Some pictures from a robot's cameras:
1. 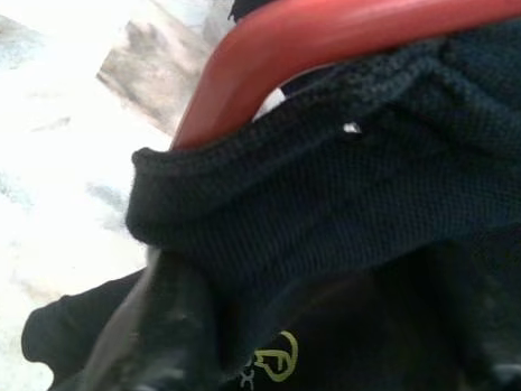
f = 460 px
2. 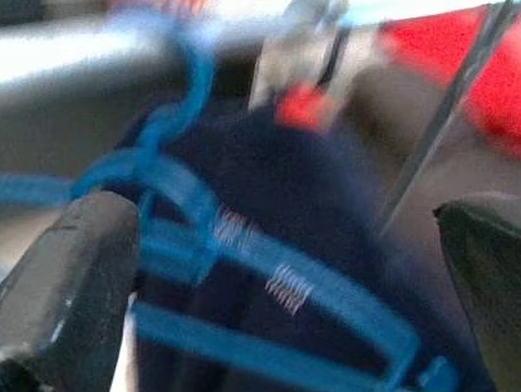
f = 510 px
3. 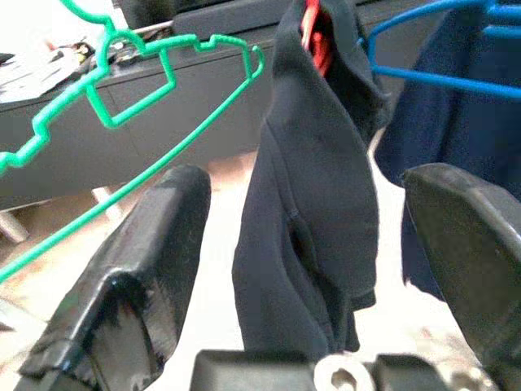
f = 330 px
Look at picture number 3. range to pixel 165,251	6.4 cm.
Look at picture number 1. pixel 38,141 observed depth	83.5 cm.
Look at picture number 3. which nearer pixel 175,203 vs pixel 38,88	Pixel 175,203.
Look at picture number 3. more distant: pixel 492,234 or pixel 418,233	Pixel 418,233.
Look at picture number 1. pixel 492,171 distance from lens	6.5 cm.
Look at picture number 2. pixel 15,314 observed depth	5.8 cm.
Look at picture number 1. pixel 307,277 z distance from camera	7.0 cm.
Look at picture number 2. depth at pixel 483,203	9.5 cm.
